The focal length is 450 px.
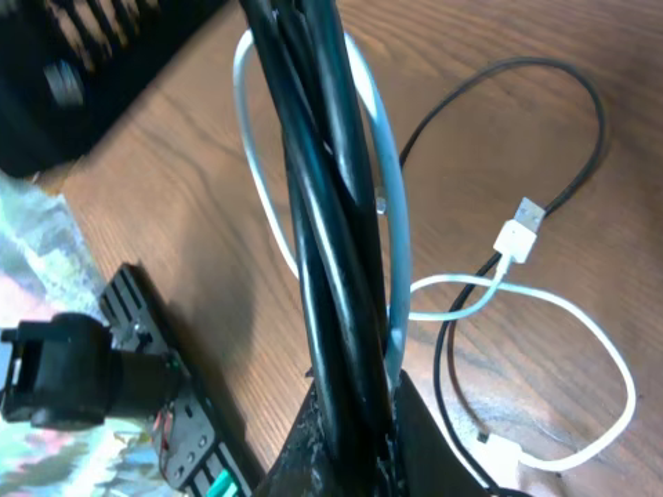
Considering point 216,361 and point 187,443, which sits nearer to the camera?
point 187,443

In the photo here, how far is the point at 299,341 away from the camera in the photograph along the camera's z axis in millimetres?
419

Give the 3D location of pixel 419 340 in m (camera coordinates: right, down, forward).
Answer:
(0.070, 0.072, 0.351)

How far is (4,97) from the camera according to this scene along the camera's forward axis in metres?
0.095

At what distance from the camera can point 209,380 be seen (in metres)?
0.469

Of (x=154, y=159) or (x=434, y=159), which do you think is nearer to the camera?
(x=434, y=159)

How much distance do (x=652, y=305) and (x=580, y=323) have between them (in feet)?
0.140

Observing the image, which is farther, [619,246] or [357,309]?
[619,246]

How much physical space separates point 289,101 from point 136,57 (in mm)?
59

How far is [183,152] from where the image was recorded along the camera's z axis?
0.645 meters

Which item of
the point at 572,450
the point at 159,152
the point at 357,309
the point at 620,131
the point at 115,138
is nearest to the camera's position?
the point at 357,309

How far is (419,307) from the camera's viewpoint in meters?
0.360

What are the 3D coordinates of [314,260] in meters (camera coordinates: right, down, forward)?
(-0.003, 0.002, 0.072)

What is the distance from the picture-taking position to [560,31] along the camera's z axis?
1.203 ft

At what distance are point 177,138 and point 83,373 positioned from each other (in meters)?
0.401

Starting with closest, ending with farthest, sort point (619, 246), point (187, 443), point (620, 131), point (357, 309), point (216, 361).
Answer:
1. point (357, 309)
2. point (619, 246)
3. point (620, 131)
4. point (187, 443)
5. point (216, 361)

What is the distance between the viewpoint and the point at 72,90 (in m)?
0.102

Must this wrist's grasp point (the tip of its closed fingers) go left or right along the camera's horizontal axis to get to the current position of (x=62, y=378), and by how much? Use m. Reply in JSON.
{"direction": "left", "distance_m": 0.212}

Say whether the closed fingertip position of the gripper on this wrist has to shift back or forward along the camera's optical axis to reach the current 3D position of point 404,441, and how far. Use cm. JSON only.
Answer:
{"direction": "back", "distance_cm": 3.1}

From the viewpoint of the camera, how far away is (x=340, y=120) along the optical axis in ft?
0.230

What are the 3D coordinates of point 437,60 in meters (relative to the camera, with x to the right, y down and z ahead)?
(0.104, -0.185, 0.433)

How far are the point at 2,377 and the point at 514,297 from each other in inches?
14.91

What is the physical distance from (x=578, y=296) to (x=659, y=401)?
2.97 inches

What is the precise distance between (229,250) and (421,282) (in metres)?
0.246

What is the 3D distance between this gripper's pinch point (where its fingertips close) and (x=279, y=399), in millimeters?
336

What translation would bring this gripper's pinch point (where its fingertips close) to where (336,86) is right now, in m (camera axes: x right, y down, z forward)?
(-0.003, -0.060, -0.025)

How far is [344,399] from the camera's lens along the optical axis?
0.071 metres
